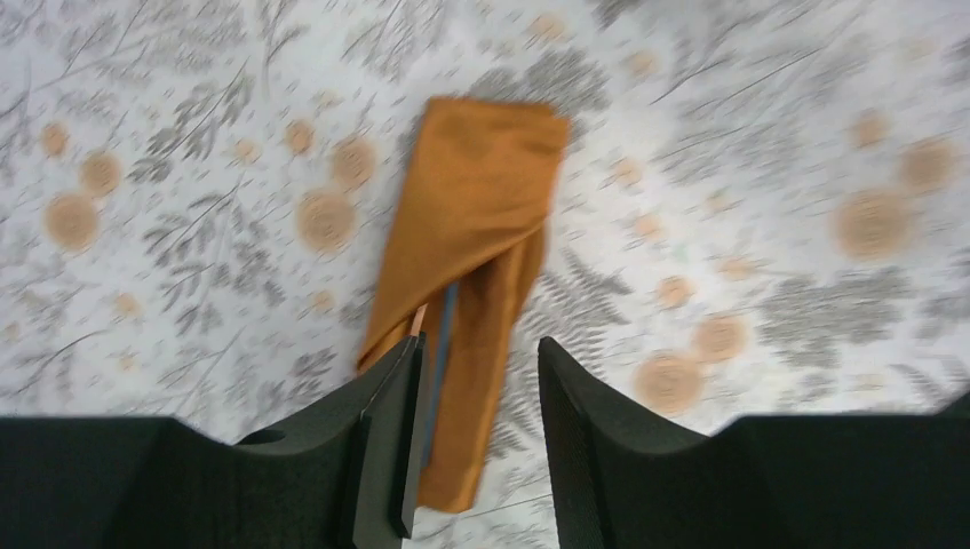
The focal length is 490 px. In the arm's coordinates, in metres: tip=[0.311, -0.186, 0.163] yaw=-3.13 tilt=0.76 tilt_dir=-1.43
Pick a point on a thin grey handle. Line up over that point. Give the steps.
Thin grey handle: at (440, 343)
Spot straight below the gripper: (512, 284)
Error right in the picture ≈ -0.043 m
Error up in the picture ≈ -0.037 m
Picture right, in the arm's axes = (cos(yaw), sin(yaw)) = (cos(-3.13), sin(-3.13)) = (-1.000, -0.012)
Picture up, in the arm's axes = (-sin(yaw), cos(yaw)) = (0.012, -1.000)
Move = error right × picture right + error up × picture up = -0.043 × (-1.000, -0.012) + (-0.037) × (0.012, -1.000) = (0.043, 0.038) m
Goal = tip + move = (0.311, -0.186) + (0.043, 0.038) = (0.354, -0.148) m
Length of the move = √(0.043² + 0.038²) = 0.057 m
Lined up already (within 0.02 m)? 0.057 ≥ 0.02, so no
